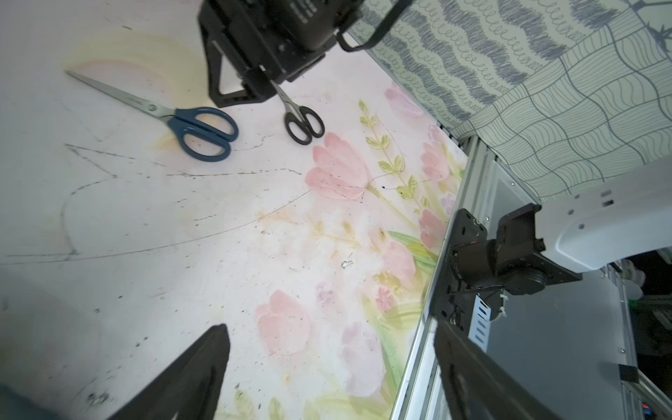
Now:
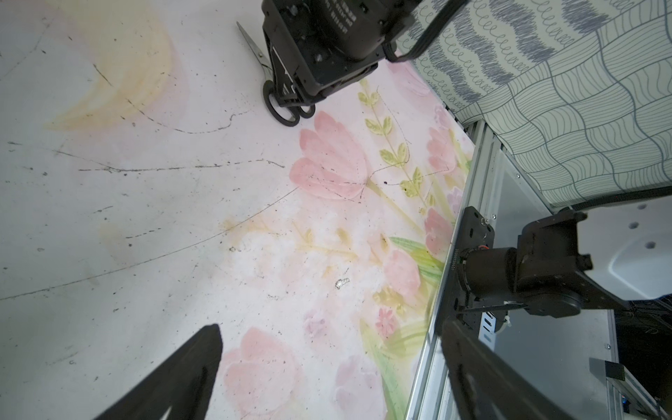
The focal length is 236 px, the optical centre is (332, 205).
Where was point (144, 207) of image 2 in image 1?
[206, 200]
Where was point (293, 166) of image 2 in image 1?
[308, 174]
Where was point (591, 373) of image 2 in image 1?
[603, 377]
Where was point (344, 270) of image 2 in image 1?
[349, 254]
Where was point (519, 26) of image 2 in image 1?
[495, 57]
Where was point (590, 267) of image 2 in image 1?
[544, 248]
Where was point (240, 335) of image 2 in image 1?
[269, 295]
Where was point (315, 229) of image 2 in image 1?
[325, 221]
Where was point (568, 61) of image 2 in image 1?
[541, 82]
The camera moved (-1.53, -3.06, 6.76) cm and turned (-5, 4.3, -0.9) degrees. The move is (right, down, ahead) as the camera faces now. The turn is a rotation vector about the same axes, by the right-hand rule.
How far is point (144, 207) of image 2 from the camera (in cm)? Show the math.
Same point in image 1: (206, 200)
Lens distortion: small
Without the rotation = (206, 200) rotated by (5, -4.3, 0.9) degrees = (182, 176)
Shift in x = 182 - 144 = 38 px
Pixels from centre = 182 - 332 = -150 px
Depth = (focal length * move right - pixels from centre * move ahead) / shift = (236 * (-1.53) - (-150) * 6.76) / 38 = (-361.08 - (-1014)) / 38 = 652.92 / 38 = 17.2 cm
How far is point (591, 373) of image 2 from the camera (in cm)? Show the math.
Same point in image 1: (603, 377)
Lens distortion: small, but non-square pixels can throw off triangulation
Depth: about 44.9 cm
